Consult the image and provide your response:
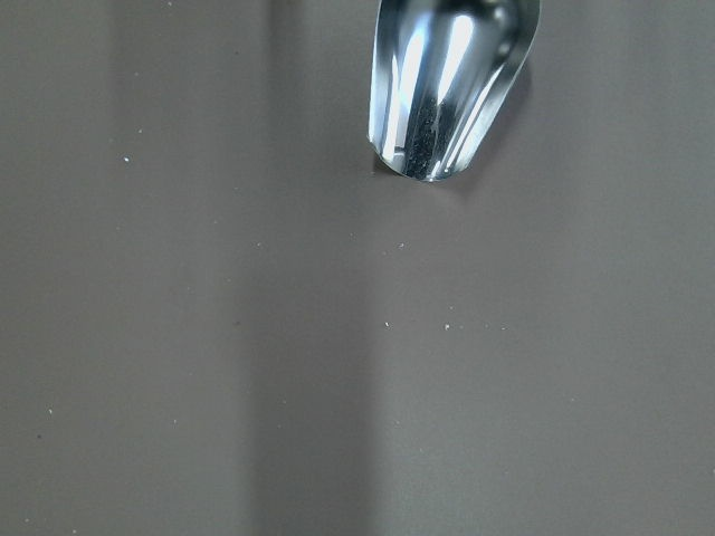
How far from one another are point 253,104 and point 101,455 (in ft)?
0.93

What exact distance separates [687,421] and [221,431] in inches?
12.31

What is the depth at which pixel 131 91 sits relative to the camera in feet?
1.26

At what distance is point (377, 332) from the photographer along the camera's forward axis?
0.36 meters

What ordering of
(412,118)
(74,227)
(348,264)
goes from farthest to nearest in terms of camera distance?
(74,227), (348,264), (412,118)

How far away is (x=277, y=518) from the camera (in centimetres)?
36.6

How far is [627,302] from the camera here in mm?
336

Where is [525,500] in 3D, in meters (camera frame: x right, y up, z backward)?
(0.111, -0.156, -0.343)

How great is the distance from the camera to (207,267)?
0.37 metres

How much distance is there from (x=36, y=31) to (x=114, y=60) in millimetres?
70

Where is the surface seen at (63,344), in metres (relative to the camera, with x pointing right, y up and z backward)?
(-0.222, -0.059, -0.388)

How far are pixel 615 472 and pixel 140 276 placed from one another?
354 millimetres

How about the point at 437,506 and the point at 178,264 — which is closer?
the point at 437,506

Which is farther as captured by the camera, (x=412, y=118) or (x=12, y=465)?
(x=12, y=465)

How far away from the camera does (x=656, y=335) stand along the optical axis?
333 millimetres

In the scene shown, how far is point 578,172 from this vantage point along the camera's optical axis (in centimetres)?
34.1

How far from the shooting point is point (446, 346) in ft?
1.15

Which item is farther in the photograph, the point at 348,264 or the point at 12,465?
the point at 12,465

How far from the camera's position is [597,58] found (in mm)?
340

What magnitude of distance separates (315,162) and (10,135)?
0.790ft

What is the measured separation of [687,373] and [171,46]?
1.381 ft

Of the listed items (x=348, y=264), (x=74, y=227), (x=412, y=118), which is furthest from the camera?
(x=74, y=227)

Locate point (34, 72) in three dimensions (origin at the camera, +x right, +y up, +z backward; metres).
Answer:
(-0.249, 0.149, -0.394)
